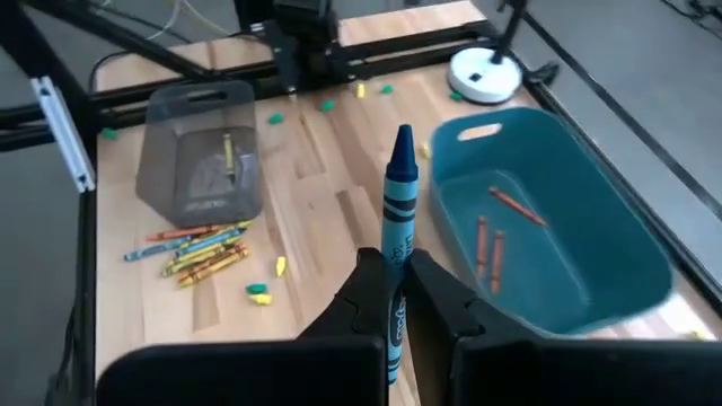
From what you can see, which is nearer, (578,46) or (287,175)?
(287,175)

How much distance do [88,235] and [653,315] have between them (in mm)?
737

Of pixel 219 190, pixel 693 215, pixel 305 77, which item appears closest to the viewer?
pixel 219 190

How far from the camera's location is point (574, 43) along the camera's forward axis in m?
2.25

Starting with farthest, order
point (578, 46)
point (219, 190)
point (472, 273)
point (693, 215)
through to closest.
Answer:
point (578, 46) → point (693, 215) → point (219, 190) → point (472, 273)

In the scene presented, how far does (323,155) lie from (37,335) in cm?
41.3

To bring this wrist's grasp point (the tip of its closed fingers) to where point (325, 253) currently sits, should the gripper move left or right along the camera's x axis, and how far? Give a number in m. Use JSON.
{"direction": "left", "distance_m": 0.065}

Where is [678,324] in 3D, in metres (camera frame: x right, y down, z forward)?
(0.393, 0.152, 0.456)

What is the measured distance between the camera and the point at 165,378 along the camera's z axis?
35 millimetres

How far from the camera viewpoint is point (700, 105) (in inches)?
79.40

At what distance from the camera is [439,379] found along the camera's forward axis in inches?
2.67

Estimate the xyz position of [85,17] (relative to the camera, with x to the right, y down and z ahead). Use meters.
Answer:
(-0.343, -0.226, 0.439)

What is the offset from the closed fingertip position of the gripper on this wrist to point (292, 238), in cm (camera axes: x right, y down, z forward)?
(-11.0, 2.8, 38.1)

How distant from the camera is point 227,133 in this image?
1.883 ft

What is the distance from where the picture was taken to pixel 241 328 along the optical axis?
42.5 centimetres

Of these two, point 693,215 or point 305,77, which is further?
point 693,215

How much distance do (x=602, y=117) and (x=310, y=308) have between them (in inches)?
81.32

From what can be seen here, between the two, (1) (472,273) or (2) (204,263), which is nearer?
(1) (472,273)

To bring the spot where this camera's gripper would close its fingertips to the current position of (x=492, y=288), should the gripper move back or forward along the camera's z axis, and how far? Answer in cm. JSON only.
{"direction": "forward", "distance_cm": 35.7}

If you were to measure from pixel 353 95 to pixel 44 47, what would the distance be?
0.42 m

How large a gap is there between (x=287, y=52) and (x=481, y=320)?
26.35 inches

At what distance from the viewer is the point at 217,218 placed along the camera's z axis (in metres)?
0.49

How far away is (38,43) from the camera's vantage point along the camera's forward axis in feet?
1.45

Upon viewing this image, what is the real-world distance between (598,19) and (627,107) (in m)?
0.83

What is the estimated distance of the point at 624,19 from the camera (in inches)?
95.30

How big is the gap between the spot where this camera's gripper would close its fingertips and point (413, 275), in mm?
23

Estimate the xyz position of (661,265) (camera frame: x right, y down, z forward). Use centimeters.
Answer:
(30.4, 6.4, 37.4)
